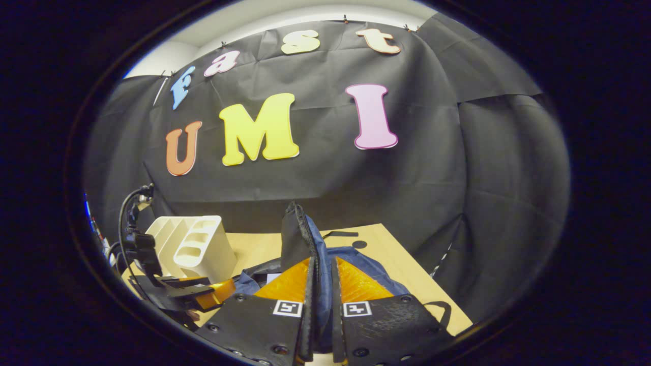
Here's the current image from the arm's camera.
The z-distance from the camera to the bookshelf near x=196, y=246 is 11.7 inches.
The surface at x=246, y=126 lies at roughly 23.1 inches from the camera.
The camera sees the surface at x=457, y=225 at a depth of 21.7 inches.
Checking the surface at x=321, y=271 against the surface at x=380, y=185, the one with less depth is the surface at x=321, y=271.
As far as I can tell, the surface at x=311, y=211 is 25.7 inches from the camera.
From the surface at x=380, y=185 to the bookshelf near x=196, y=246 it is 27.1 inches.
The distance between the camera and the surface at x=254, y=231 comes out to 26.1 inches.
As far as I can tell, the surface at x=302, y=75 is 22.0 inches from the camera.
